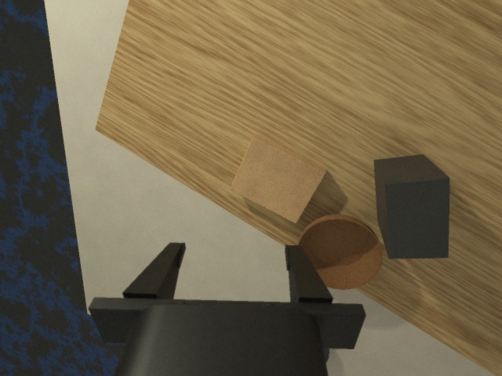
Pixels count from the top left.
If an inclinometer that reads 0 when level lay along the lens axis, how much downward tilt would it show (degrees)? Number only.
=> 65
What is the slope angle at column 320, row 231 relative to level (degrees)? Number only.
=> 0
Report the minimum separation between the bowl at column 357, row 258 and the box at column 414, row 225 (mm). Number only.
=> 5
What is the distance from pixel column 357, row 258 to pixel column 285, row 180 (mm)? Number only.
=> 140
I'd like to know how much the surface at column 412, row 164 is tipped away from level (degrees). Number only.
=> 90
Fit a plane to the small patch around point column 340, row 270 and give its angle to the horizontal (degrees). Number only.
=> 50
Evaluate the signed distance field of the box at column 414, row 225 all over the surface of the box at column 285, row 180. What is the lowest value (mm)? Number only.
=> 53
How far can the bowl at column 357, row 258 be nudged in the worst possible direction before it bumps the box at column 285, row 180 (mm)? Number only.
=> 12
